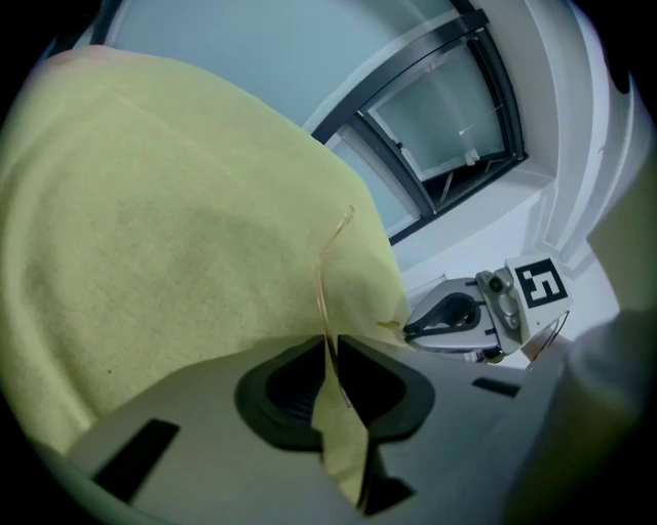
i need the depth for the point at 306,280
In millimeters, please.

121 millimeters

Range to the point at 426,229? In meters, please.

0.934 meters

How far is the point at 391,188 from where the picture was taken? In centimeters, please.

82.2 centimeters

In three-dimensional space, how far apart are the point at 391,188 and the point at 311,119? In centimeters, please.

55.7 centimeters

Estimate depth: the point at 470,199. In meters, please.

0.751 meters

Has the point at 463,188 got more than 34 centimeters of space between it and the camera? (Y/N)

Y

